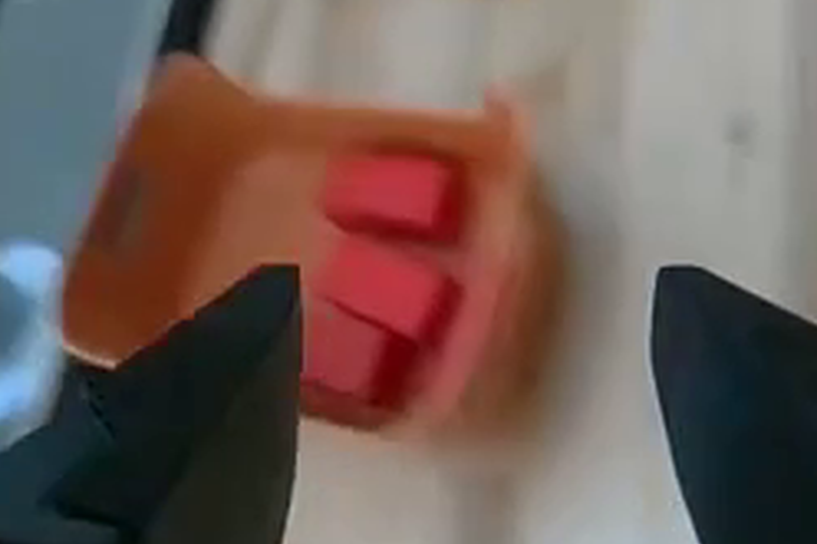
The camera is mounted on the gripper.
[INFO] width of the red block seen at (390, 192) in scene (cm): 3.8
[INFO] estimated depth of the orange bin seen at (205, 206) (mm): 533
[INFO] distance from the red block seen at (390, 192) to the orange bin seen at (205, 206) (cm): 10.9
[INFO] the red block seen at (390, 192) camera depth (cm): 47.4
